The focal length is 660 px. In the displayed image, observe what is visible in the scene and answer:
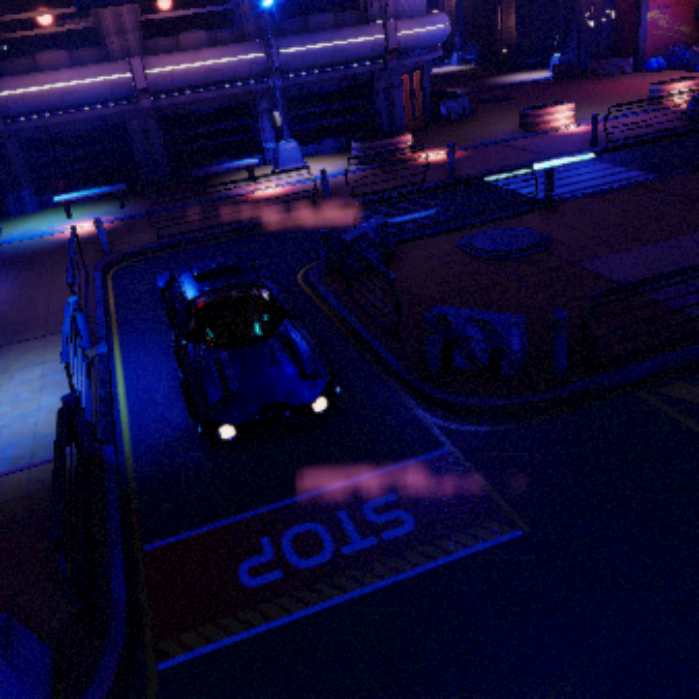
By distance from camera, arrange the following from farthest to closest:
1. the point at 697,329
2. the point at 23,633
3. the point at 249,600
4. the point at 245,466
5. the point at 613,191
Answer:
the point at 613,191 > the point at 697,329 > the point at 245,466 > the point at 249,600 > the point at 23,633

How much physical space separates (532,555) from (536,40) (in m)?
46.1

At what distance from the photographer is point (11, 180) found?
77.8 feet

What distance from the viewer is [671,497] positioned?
7892 mm

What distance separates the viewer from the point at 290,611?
7014mm

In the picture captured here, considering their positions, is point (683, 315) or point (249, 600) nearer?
point (249, 600)

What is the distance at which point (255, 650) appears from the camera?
663cm

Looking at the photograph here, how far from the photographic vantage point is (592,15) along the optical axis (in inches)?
1540

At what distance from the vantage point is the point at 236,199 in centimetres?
2231

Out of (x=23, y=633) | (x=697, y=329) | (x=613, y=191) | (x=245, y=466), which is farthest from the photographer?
(x=613, y=191)

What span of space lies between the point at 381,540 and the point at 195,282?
5.63 m

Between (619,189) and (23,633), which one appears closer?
(23,633)

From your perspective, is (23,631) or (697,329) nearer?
(23,631)

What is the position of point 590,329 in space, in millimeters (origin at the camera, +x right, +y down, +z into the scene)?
(4066, -355, 11307)

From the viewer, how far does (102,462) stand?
9.45 meters

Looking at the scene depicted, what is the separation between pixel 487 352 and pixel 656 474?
2.98m

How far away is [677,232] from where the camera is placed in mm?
14850

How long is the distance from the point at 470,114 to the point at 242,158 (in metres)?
12.1

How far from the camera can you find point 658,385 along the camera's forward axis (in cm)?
996

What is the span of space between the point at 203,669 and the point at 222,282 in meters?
6.23

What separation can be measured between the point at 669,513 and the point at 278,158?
21.1m

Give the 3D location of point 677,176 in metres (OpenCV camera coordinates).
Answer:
(9.17, -4.88, 18.66)

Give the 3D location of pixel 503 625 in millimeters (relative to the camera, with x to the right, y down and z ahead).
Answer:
(1495, 2679, 6591)
